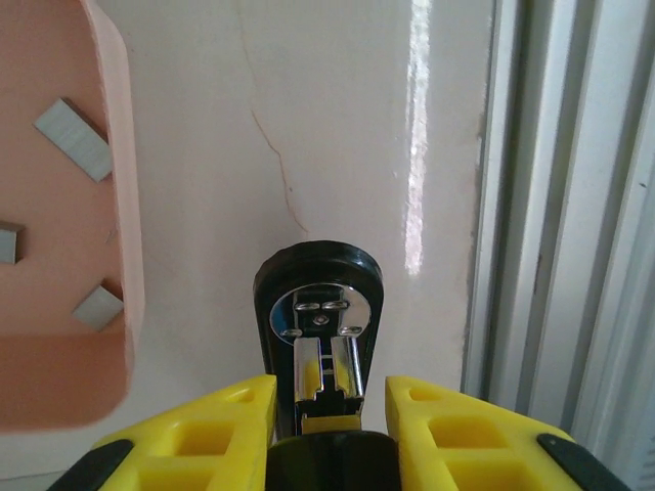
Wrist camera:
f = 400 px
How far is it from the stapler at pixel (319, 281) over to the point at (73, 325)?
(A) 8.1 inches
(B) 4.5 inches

(B) 4.5 inches

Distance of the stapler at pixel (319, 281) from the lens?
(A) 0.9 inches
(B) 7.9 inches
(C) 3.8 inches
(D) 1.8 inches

(C) 3.8 inches

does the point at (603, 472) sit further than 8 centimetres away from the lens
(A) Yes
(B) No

(B) No

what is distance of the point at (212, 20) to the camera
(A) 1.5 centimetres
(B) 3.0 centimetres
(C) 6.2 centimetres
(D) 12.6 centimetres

(D) 12.6 centimetres

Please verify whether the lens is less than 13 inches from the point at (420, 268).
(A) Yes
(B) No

(A) Yes

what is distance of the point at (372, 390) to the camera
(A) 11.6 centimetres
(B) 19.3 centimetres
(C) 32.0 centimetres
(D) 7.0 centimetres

(B) 19.3 centimetres

